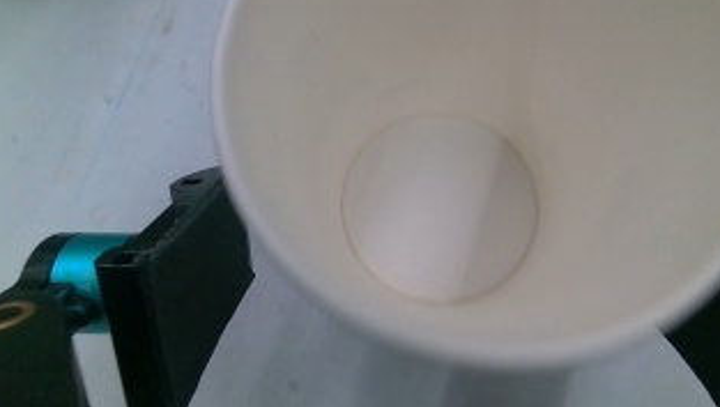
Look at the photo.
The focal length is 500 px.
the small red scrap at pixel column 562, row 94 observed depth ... Can't see any small red scrap.
the point at column 518, row 272 depth value ... 132 mm.
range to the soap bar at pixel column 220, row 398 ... Not in this picture.
